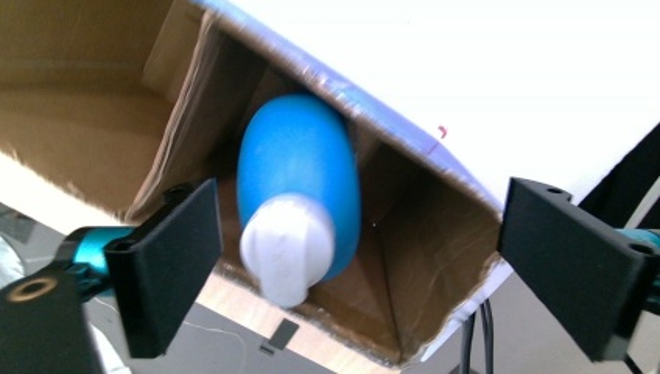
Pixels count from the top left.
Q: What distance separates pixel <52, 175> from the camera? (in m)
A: around 0.149m
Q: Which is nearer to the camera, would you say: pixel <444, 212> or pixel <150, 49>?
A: pixel <444, 212>
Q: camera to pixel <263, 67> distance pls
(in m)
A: around 0.266m
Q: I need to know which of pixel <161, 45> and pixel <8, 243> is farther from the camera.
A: pixel <8, 243>
